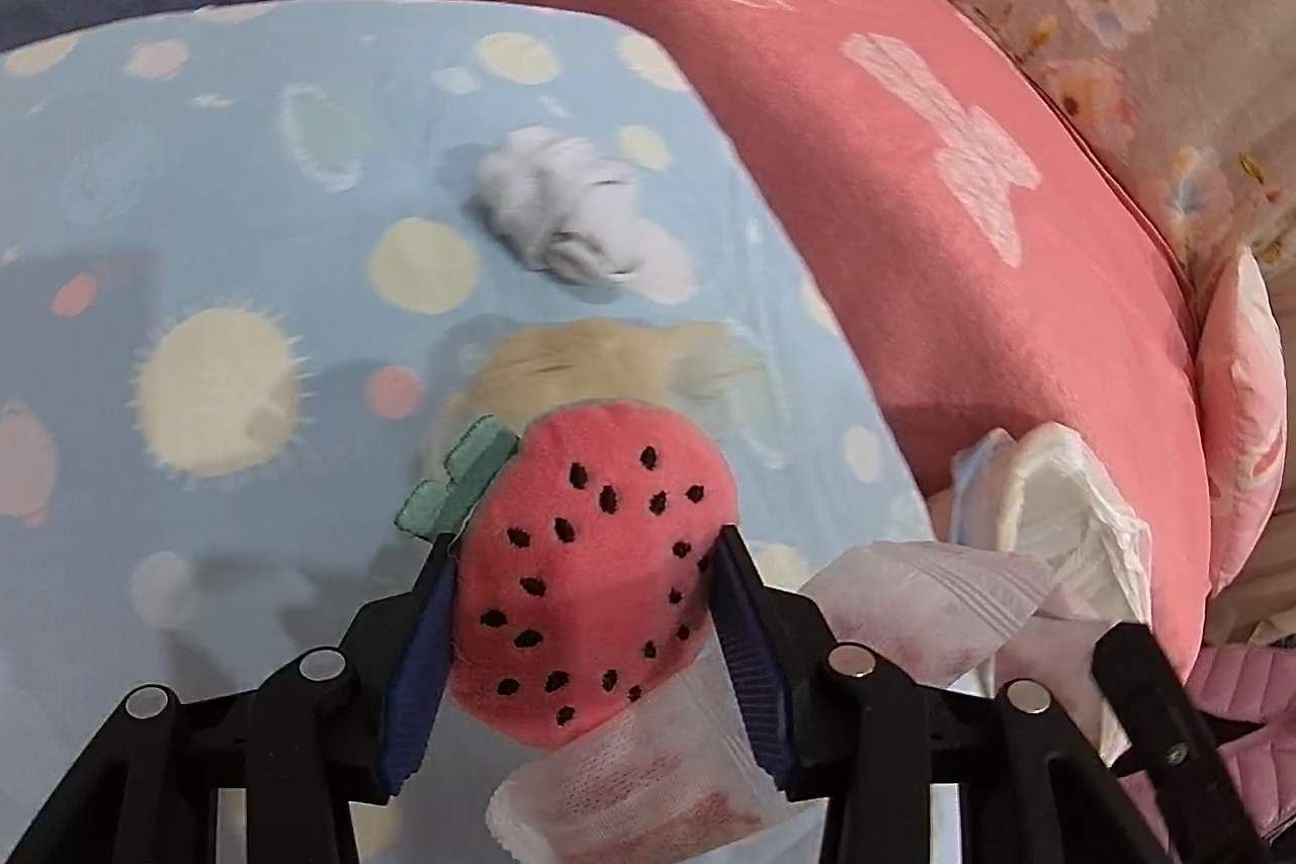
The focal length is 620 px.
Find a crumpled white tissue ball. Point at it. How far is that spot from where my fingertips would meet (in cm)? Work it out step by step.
Where the fingertips would meet: pixel (582, 544), depth ≈ 13.1 cm
Crumpled white tissue ball: pixel (573, 217), depth ≈ 23.0 cm
Ahead = object depth − fingertip depth = 23.0 − 13.1 = 9.9 cm
Right of the fingertips ≈ -0.4 cm
Down from the fingertips ≈ -9.7 cm
Distance = √(ahead² + right² + down²) = √(9.9² + (-0.4)² + (-9.7)²) = 13.9 cm
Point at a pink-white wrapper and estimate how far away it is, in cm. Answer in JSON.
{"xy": [643, 788], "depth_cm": 9.5}
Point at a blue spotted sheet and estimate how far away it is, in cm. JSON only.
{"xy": [77, 434], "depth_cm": 15.8}
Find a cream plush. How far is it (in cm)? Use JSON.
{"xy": [613, 358], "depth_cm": 19.1}
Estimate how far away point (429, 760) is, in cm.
16.3
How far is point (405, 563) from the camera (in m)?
0.188
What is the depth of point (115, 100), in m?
0.210
